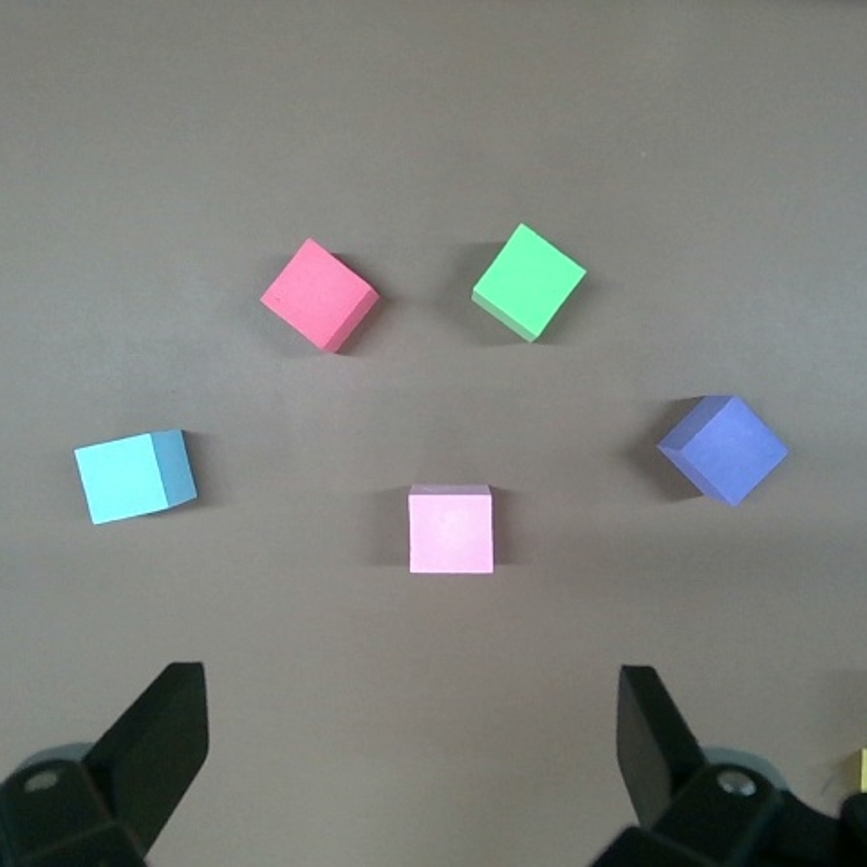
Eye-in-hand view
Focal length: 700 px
If this image were a map with north pointing up, which of the pink block at (318, 297) or the purple block at (725, 450) would lie further north?
(A) the pink block (B) the purple block
A
Always grabbing the leftmost remaining item in view, which of the pink block at (318, 297) or the purple block at (725, 450) gets picked second?
(A) the pink block (B) the purple block
B
For the purple block at (725, 450) to have a larger x coordinate than the green block at (524, 288), which way must the x-axis increase across the image: right or left?
(A) right (B) left
A
If this photo were mirrored left-to-right, would the green block at (524, 288) appear on the right or left of the pink block at (318, 297)?
(A) left (B) right
A
